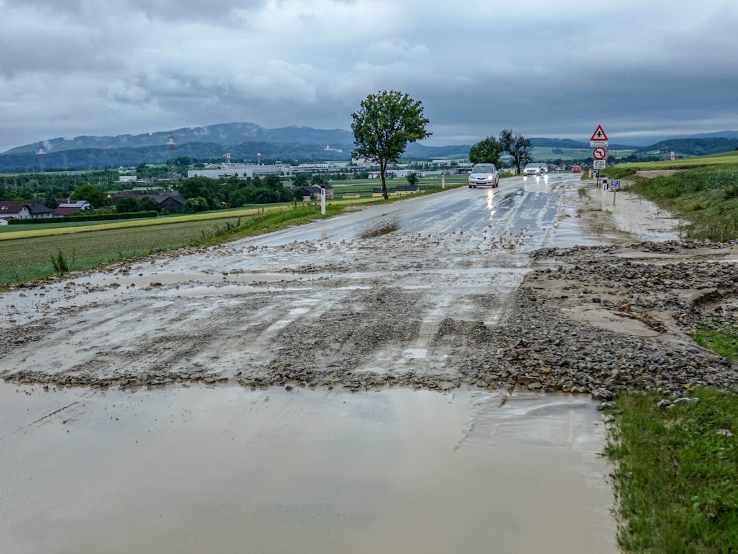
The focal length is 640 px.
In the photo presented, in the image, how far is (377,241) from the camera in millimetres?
19078

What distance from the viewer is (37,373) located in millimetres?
7970

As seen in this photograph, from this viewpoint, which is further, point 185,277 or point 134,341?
point 185,277

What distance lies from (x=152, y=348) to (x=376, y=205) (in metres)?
27.9

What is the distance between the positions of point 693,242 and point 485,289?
660 cm

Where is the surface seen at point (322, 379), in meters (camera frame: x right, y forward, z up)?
(-0.53, 7.36, -1.17)

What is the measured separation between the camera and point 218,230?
77.9 ft

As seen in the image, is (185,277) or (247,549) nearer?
(247,549)

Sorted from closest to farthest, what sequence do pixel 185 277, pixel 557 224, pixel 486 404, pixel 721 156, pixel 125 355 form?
pixel 486 404 → pixel 125 355 → pixel 185 277 → pixel 557 224 → pixel 721 156

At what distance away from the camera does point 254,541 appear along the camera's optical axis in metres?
4.49

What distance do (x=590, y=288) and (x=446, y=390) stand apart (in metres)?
5.08

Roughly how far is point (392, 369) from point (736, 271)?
7354 millimetres

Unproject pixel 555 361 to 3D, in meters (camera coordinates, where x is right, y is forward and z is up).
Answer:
(2.11, 7.25, -0.96)

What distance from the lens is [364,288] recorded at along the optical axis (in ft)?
39.4

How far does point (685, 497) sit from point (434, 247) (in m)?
12.9

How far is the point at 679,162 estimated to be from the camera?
69.6 meters

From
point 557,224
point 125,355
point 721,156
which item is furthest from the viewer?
point 721,156

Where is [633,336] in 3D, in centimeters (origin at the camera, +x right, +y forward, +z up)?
(332, 799, -74)

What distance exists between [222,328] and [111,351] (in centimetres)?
154

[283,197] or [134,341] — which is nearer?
[134,341]

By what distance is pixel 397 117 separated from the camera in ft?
126

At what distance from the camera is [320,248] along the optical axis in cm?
1790

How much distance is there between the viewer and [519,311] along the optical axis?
31.7ft
